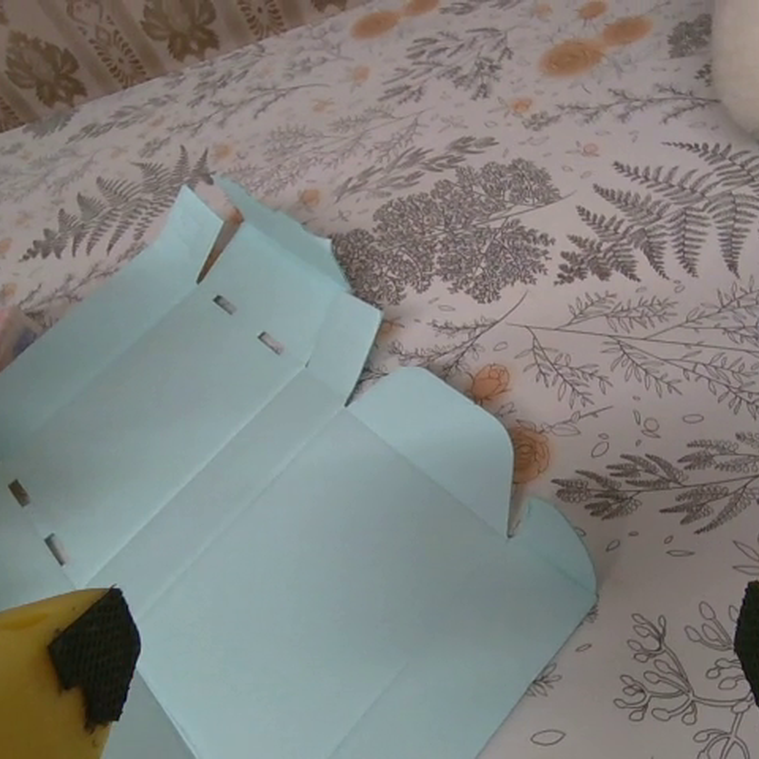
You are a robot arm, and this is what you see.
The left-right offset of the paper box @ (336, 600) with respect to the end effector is 1.5 inches to the left.
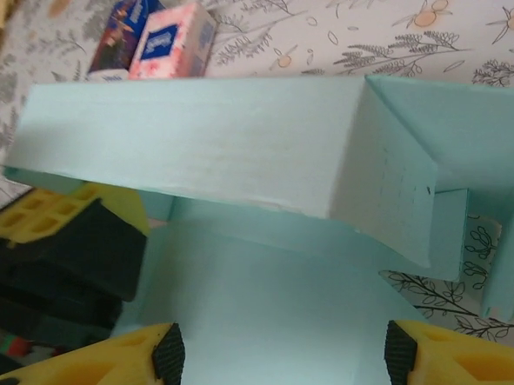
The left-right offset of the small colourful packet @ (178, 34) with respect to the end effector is 2.9 inches to the left.
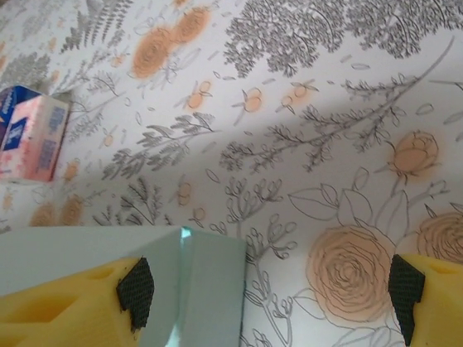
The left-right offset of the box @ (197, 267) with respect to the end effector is 1.1 inches to the left.
